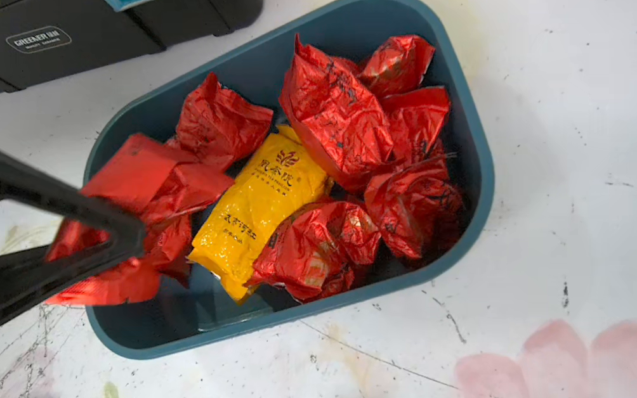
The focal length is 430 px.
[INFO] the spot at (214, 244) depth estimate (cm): 27.2
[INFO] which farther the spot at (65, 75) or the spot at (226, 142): spot at (65, 75)
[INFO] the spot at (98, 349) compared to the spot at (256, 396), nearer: spot at (256, 396)
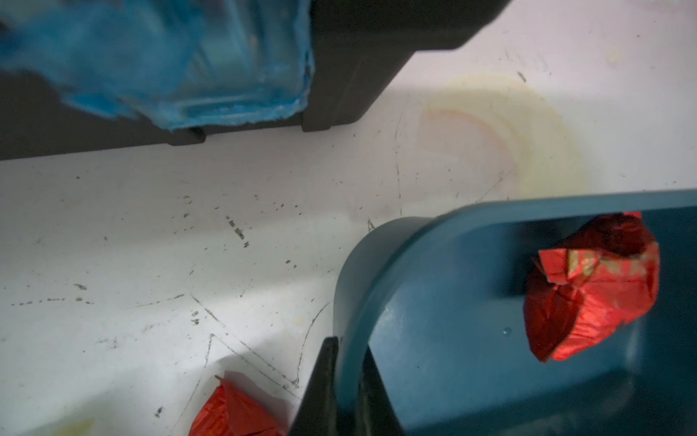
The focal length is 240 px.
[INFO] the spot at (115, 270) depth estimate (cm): 12.8
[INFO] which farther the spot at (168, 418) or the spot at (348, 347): spot at (168, 418)
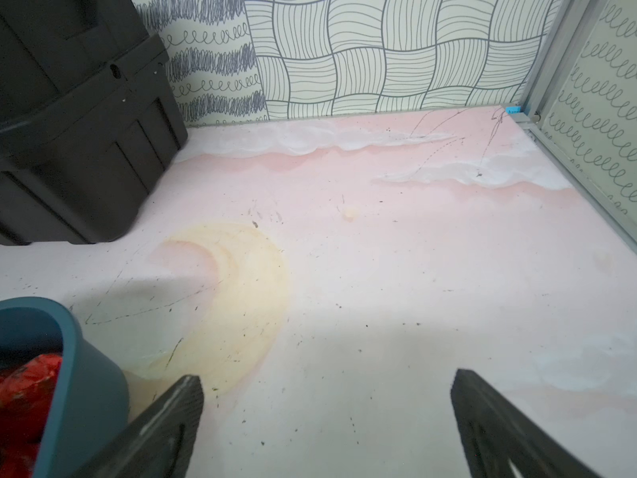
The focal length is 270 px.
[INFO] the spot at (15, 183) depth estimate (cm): 19.4
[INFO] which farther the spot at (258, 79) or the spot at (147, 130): spot at (258, 79)
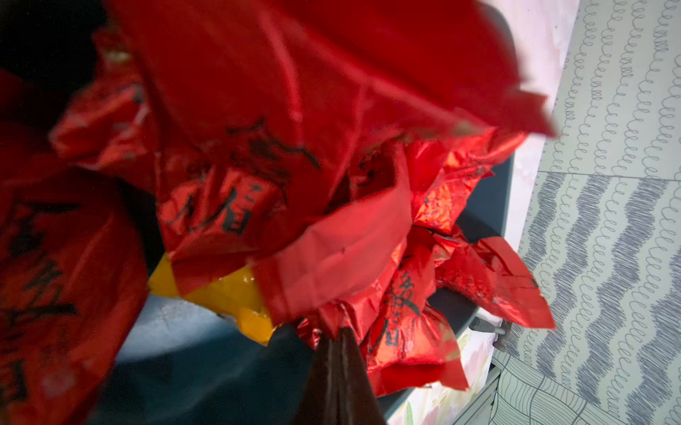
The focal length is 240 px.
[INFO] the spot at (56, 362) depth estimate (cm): 6.1
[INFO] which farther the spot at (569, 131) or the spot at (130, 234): spot at (569, 131)
